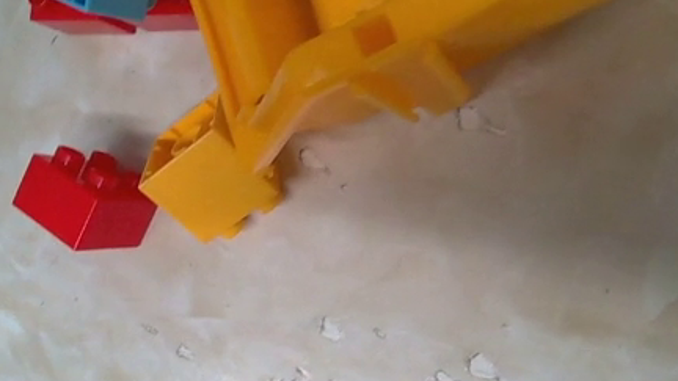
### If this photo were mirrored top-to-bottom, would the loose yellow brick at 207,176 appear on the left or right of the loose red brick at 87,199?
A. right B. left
A. right

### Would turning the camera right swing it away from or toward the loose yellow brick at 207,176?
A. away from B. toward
A. away from

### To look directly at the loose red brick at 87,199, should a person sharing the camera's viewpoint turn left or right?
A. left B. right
A. left

